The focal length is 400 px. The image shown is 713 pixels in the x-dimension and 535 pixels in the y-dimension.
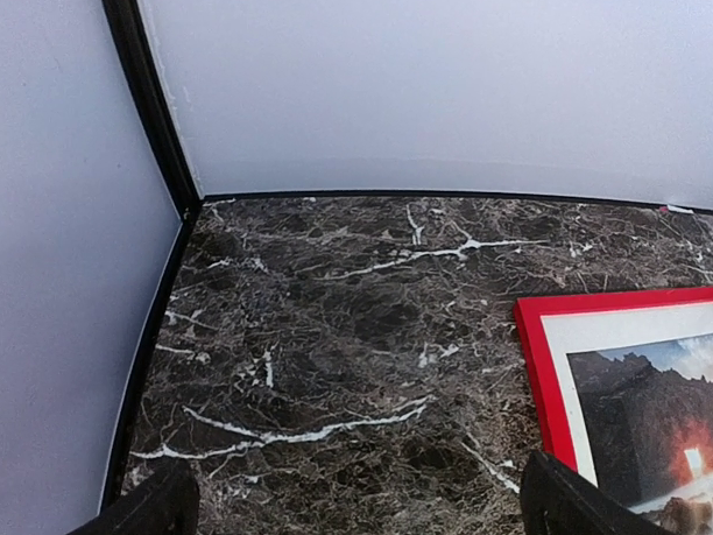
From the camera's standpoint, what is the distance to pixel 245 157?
517mm

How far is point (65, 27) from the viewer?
0.873ft

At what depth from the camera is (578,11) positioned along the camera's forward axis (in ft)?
1.131

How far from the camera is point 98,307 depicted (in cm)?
35.6

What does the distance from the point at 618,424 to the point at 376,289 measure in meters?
0.288

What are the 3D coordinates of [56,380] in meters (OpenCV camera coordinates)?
(-0.271, 0.101, 0.281)

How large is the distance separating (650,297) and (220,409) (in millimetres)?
493

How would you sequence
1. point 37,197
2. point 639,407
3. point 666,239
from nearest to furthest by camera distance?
point 37,197 → point 639,407 → point 666,239

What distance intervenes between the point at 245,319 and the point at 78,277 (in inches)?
7.09

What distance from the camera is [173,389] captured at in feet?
1.161

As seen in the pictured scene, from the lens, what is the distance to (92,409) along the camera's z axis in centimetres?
32.8

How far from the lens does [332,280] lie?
0.437 meters

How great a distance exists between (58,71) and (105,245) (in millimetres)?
191

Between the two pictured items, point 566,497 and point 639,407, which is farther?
point 639,407

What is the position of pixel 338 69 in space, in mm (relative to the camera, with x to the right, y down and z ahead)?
(-20, -229, 425)

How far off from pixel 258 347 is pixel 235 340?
0.085ft

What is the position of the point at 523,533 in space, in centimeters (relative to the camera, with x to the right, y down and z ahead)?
(14.1, 22.1, 26.2)

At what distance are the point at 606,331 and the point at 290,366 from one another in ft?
1.093

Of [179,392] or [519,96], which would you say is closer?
[179,392]

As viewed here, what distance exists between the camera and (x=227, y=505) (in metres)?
0.285

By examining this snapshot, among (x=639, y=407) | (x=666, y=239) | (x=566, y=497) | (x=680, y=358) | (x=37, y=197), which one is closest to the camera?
(x=566, y=497)

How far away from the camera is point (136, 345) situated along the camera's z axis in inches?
16.80

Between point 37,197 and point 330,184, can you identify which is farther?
point 330,184
